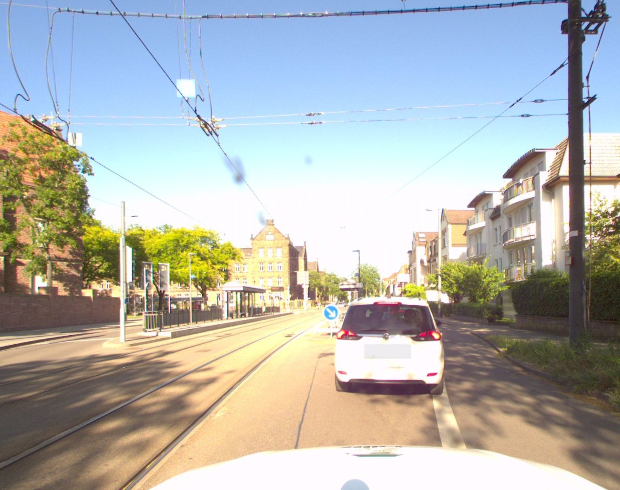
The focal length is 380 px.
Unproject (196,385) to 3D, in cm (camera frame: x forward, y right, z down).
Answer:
(739, -210, 266)

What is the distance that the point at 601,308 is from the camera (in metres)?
11.0

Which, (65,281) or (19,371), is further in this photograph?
(65,281)

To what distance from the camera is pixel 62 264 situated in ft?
135

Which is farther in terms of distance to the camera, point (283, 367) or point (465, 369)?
point (283, 367)

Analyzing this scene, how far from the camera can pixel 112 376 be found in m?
8.92

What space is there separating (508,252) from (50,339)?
29.3 m

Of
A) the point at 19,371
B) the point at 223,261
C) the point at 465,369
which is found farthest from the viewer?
the point at 223,261

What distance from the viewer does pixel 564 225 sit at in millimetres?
21724

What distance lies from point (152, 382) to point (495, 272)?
25.0 m

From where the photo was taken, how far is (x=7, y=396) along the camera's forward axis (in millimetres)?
7425

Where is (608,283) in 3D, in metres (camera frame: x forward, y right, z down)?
(10.77, 9.39, 1.11)

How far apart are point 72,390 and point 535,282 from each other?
16.5 m

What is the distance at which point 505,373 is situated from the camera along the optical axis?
7.52m

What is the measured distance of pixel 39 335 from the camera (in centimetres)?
2115

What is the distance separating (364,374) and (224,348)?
892 centimetres

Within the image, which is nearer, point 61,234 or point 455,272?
point 455,272

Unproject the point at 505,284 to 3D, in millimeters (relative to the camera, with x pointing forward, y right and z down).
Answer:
(28613, 15768, 3059)

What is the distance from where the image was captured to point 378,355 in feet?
18.6

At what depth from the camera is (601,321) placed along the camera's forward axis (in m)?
11.1

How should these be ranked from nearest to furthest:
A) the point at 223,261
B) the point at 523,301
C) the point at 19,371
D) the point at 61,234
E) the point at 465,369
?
the point at 465,369
the point at 19,371
the point at 523,301
the point at 61,234
the point at 223,261

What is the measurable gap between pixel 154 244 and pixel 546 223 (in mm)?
48844

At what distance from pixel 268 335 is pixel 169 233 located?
4425 centimetres
